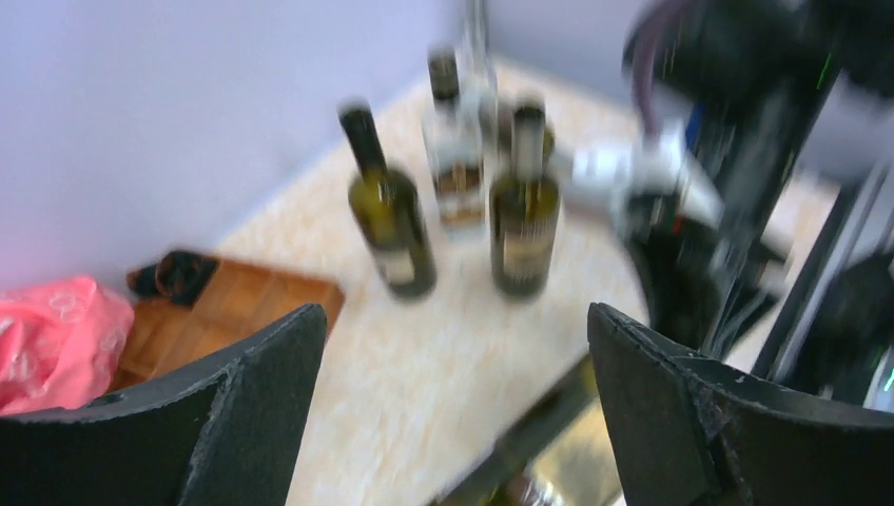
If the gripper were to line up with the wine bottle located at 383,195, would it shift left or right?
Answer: left
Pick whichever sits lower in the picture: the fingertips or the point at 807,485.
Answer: the point at 807,485
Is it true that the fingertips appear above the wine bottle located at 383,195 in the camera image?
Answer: no
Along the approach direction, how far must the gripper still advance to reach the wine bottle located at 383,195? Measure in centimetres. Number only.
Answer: 25.9
